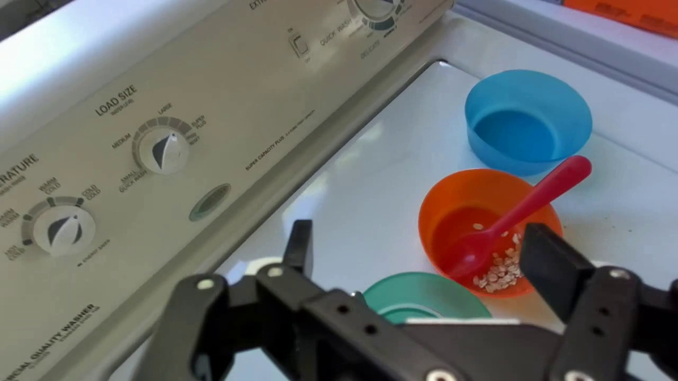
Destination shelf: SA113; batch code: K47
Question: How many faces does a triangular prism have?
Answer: A triangular prism has five faces.

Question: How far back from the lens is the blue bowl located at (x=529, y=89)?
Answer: 0.423 m.

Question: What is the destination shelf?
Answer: The destination shelf is SA113.

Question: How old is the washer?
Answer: I can't tell its age from a photo.

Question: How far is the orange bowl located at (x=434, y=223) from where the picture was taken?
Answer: 0.385 m.

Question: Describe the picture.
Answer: A black gripper is above the white top of a washing machine, where colorful bowls sit and a red spoon rests in the orange one.

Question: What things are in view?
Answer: There is a washer with dials, a blue bowl, an orange bowl holding small pale pieces, a red spoon, a green round item and a black gripper.

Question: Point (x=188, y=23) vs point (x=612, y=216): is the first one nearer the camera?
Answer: Yep.

